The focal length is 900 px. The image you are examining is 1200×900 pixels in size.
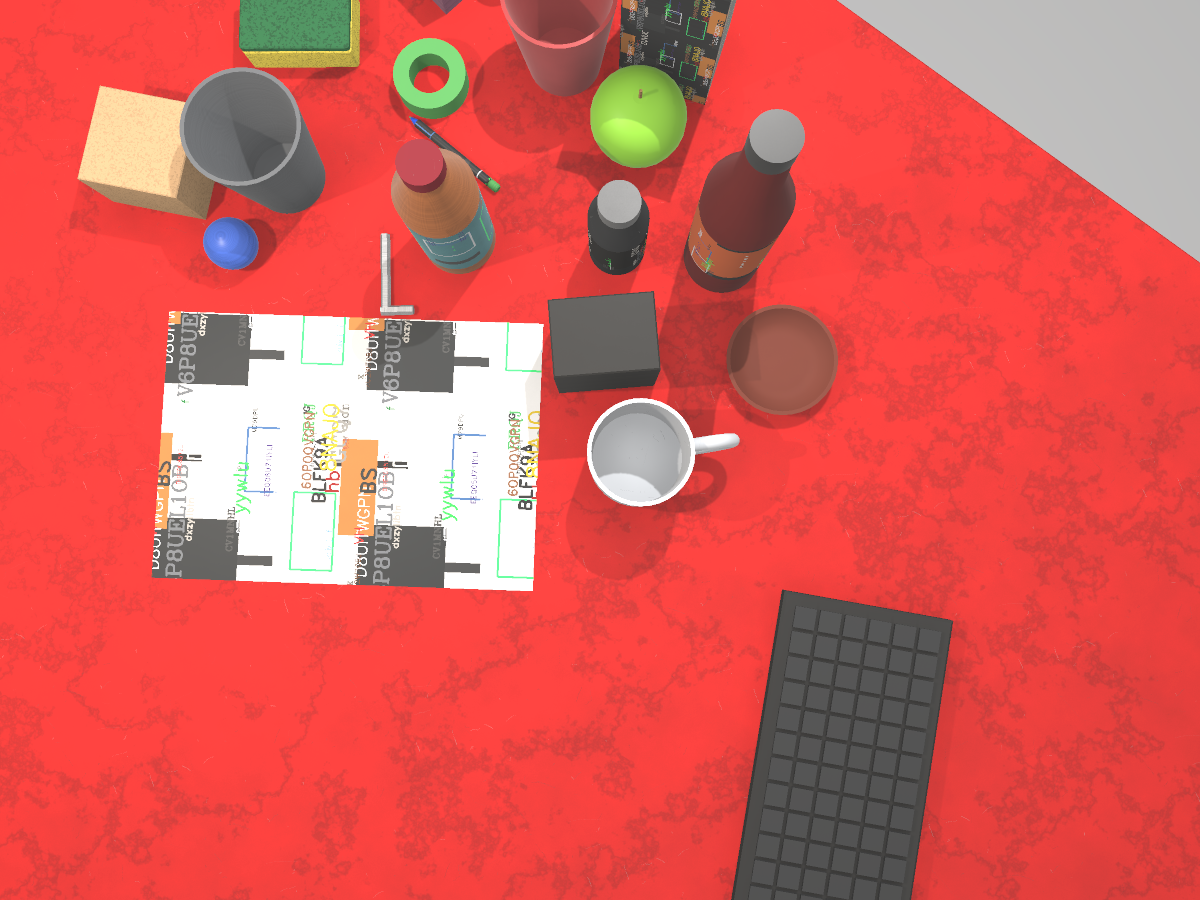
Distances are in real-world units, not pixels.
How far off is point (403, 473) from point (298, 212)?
0.226 metres

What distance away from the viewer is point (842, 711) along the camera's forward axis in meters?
0.679

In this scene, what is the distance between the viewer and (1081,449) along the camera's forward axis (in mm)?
708

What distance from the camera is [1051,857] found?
688 mm

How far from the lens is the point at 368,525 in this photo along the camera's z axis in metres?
0.706

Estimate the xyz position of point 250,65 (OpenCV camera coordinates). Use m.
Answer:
(-0.282, -0.311, 0.731)

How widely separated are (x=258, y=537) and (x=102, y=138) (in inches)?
12.58

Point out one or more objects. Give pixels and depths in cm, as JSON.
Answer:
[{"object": "hex key", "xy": [387, 282], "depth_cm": 71.2}, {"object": "cup", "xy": [561, 27], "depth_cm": 72.8}]

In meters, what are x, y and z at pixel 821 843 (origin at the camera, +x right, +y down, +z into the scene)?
(0.165, 0.294, 0.676)

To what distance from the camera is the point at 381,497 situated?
70.7cm

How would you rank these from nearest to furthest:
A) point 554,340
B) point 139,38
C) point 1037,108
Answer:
point 554,340, point 139,38, point 1037,108

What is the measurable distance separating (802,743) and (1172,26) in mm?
1535

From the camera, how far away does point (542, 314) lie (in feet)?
2.351

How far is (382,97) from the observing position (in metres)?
0.729

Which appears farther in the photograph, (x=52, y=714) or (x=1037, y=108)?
(x=1037, y=108)

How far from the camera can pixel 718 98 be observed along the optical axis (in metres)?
0.728

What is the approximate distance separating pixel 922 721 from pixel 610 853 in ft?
0.840
